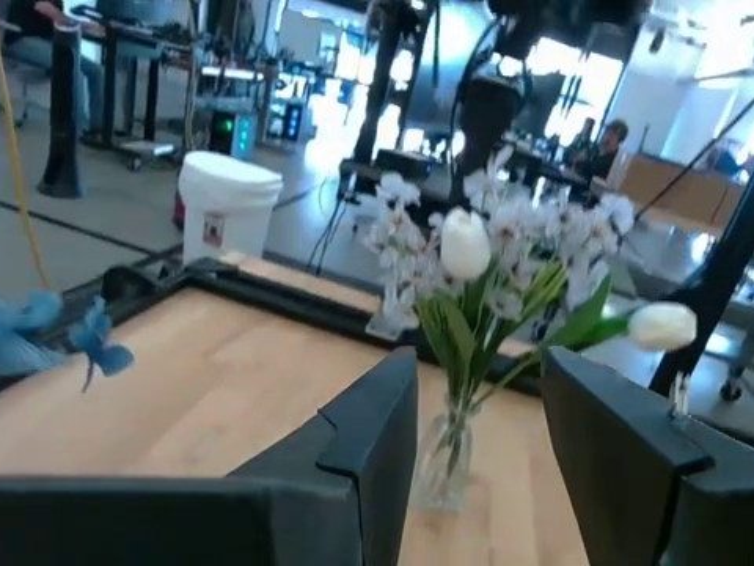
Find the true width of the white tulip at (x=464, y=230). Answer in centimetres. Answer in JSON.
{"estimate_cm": 3.3}

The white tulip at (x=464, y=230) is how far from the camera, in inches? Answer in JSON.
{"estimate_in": 13.4}

